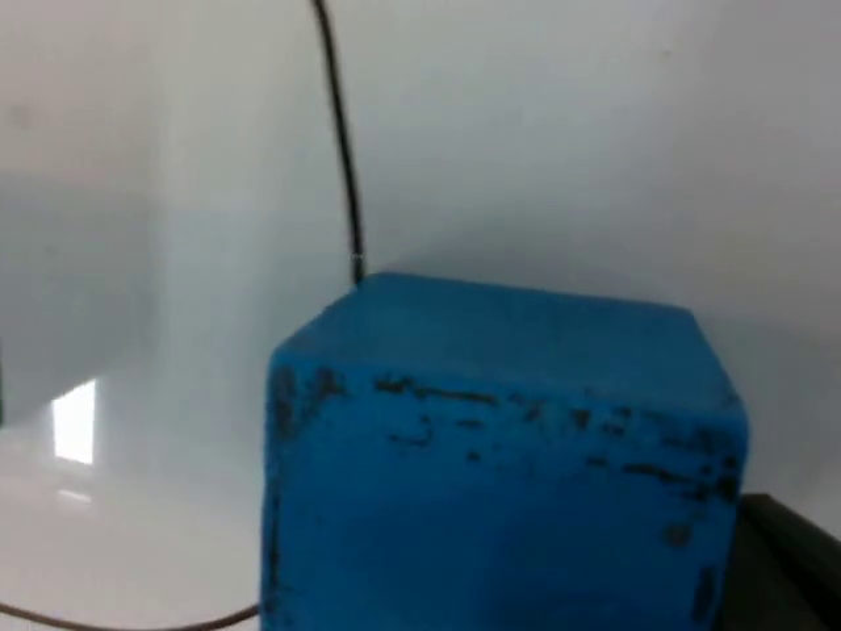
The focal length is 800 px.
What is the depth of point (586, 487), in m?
0.085
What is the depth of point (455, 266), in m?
0.133
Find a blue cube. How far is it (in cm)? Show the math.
Location: (500, 460)
Opposite edges: (264, 449), (743, 465)
Apparent span = √((743 - 264)² + (465 - 449)²) = 479 px
Real span ≈ 5.2 cm
Depth = focal length × real span / apparent span = 800 × 5.2 / 479 = 8.7 cm
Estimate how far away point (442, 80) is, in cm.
12.7
